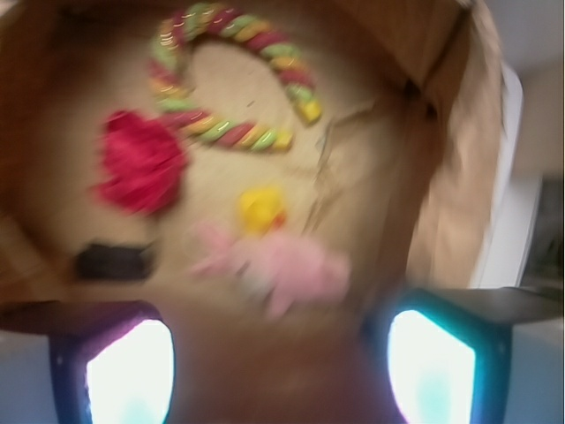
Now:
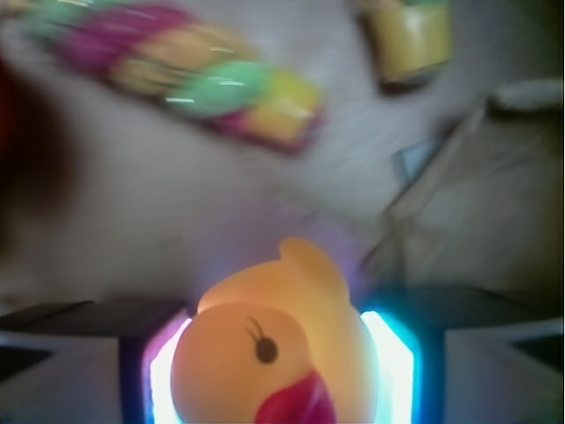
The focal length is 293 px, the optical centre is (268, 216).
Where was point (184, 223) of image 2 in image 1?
[244, 177]
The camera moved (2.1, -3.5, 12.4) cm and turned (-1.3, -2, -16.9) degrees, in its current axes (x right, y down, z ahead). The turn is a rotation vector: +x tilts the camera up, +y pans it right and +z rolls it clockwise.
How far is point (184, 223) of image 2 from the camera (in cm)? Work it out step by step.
Match in image 1: (244, 177)
Lens distortion: small
Corrected for the turn = (244, 177) rotated by (1.3, 2, 16.9) degrees = (267, 167)
Parallax in x = 267 - 184 = 83 px
Pixels from centre = 267 - 268 = -1 px
Depth = (focal length · move right - pixels from centre · move ahead) / parallax = (293 · 2.1 - (-1) · 12.4) / 83 = (615.3 - (-12.4)) / 83 = 627.7 / 83 = 7.6 cm
